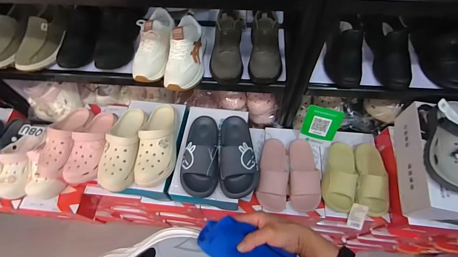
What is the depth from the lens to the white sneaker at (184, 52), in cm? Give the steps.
Edges: (190, 14), (176, 91)
Physical size across the view ~ 23.1 cm
Size in pixels = sqrt((190 - 176)**2 + (91 - 14)**2) = 78 px
Focal length ~ 250 px
Distance = focal length * physical size / size in pixels = 250 * 23.1 / 78 = 74.0 cm
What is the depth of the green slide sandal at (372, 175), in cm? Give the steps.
Edges: (370, 143), (372, 217)
Physical size across the view ~ 23.6 cm
Size in pixels = sqrt((372 - 370)**2 + (217 - 143)**2) = 74 px
Distance = focal length * physical size / size in pixels = 250 * 23.6 / 74 = 79.7 cm
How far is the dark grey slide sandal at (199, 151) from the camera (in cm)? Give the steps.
Edges: (199, 116), (199, 197)
Physical size across the view ~ 24.2 cm
Size in pixels = 197 - 116 = 81 px
Distance = focal length * physical size / size in pixels = 250 * 24.2 / 81 = 74.7 cm
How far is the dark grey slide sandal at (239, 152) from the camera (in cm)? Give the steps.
Edges: (239, 116), (238, 198)
Physical size across the view ~ 24.5 cm
Size in pixels = sqrt((239 - 238)**2 + (198 - 116)**2) = 82 px
Distance = focal length * physical size / size in pixels = 250 * 24.5 / 82 = 74.7 cm
